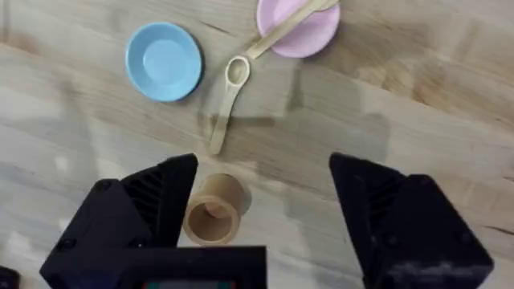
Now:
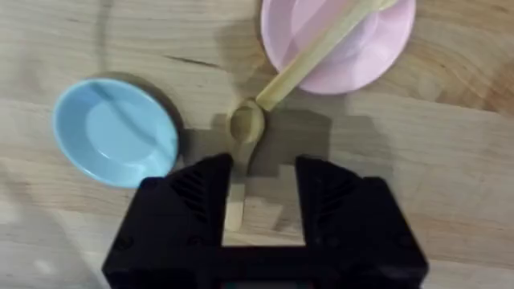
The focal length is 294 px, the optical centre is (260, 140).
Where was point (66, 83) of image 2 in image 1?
[135, 27]
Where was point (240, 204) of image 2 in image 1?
[223, 132]
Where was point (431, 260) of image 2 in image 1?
hidden
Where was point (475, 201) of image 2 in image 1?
[381, 158]
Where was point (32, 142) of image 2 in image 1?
[98, 63]
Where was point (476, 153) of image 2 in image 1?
[379, 119]
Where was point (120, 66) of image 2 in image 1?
[171, 22]
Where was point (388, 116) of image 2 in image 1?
[325, 83]
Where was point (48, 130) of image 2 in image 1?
[112, 56]
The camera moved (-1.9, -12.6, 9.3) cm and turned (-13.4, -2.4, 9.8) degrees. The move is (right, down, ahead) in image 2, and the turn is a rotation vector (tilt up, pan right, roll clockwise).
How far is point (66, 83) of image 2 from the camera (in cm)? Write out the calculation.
Same point in image 1: (135, 27)
Lens distortion: small
With the camera's turn undone = (135, 27) rotated by (13.4, 2.4, -9.8) degrees = (110, -32)
Disparity in y = -32 - 83 = -115 px
Pixels from centre = -32 - 140 = -172 px
Depth = (focal length * move down - pixels from centre * move ahead) / disparity = (294 * (-12.6) - (-172) * 9.3) / (-115) = (-3704.4 - (-1599.6)) / (-115) = -2104.8 / (-115) = 18.3 cm
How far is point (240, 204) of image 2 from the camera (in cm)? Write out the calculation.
Same point in image 1: (223, 132)
Lens distortion: small
With the camera's turn undone = (223, 132) rotated by (13.4, 2.4, -9.8) degrees = (228, 68)
Disparity in y = 68 - 204 = -136 px
Pixels from centre = 68 - 140 = -72 px
Depth = (focal length * move down - pixels from centre * move ahead) / disparity = (294 * (-12.6) - (-72) * 9.3) / (-136) = (-3704.4 - (-669.6)) / (-136) = -3034.8 / (-136) = 22.3 cm
